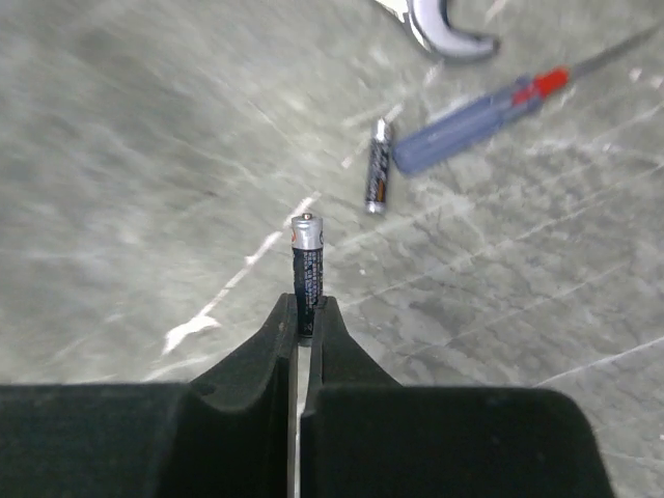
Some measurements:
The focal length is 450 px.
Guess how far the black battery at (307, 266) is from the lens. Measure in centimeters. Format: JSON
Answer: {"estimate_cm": 13.9}
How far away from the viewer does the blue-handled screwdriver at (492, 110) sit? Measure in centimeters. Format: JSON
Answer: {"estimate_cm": 20.3}
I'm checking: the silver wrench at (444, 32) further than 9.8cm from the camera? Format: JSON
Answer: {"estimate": true}
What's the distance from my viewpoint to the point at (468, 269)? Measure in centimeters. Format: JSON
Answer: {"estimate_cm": 22.2}
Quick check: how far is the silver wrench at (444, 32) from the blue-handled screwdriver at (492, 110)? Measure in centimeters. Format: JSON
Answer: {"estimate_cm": 4.1}
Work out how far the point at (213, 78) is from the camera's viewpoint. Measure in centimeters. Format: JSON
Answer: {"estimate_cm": 21.6}
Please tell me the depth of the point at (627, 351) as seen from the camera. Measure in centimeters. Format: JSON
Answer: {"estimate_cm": 22.3}
